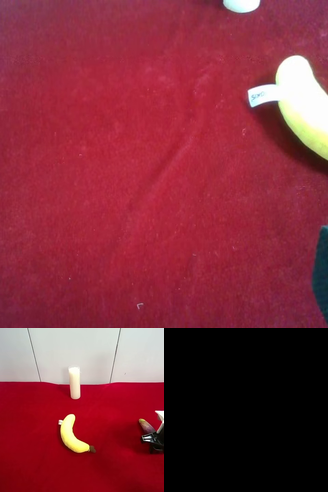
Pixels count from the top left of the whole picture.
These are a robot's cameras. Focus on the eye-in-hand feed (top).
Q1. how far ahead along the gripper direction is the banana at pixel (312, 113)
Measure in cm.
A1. roughly 31.2 centimeters

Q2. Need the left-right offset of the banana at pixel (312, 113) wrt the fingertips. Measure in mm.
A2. right 182 millimeters

